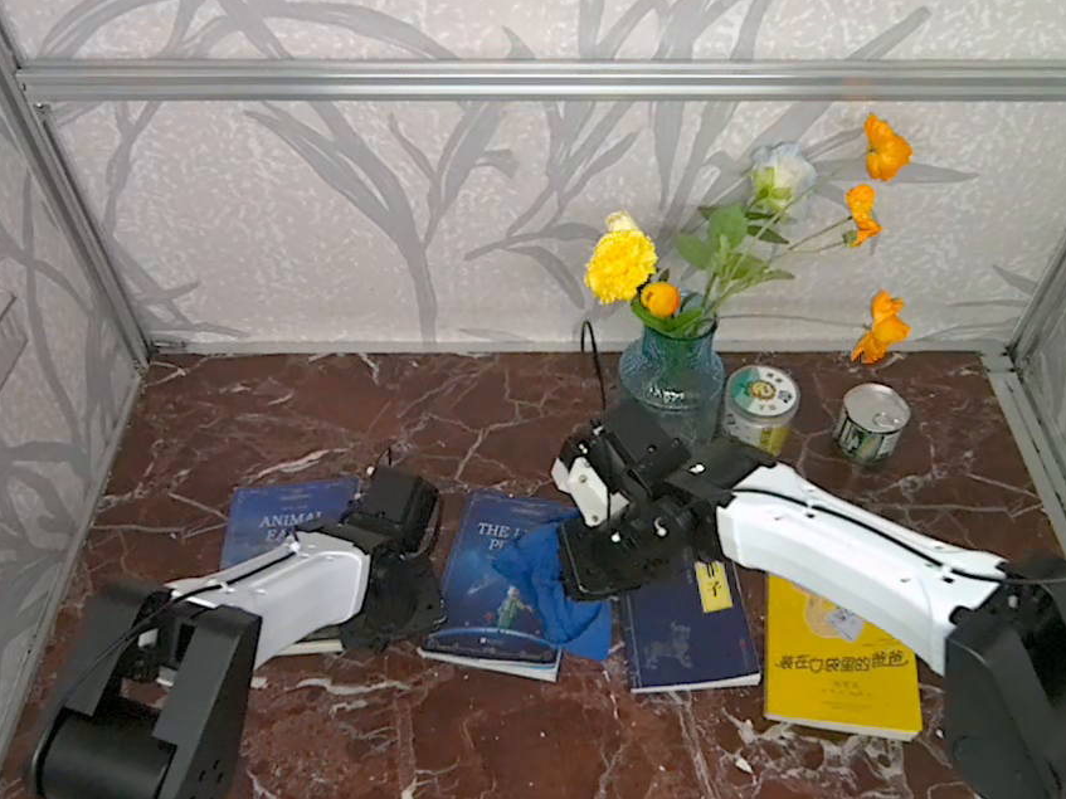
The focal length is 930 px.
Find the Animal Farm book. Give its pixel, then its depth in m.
(258, 517), 1.055 m
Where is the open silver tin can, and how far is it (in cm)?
(872, 420), 108.8 cm
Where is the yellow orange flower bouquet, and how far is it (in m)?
(890, 326), 0.918 m
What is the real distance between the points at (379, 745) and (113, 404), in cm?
62.5
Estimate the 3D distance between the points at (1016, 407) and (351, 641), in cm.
90.0
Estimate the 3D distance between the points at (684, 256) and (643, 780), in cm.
54.1
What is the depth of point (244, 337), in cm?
126.5
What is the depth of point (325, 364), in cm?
122.5
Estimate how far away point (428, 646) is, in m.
0.95
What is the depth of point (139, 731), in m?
0.50
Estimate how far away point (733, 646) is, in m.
0.94
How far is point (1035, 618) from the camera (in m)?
0.55
